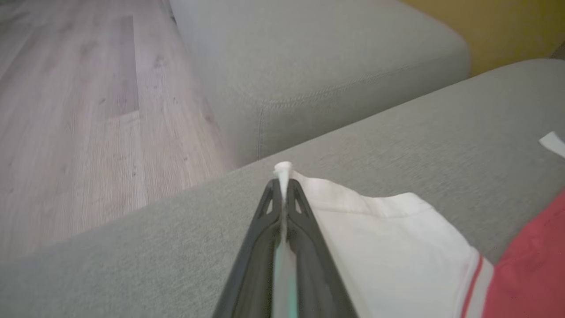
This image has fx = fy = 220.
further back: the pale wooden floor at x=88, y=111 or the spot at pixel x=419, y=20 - The pale wooden floor at x=88, y=111
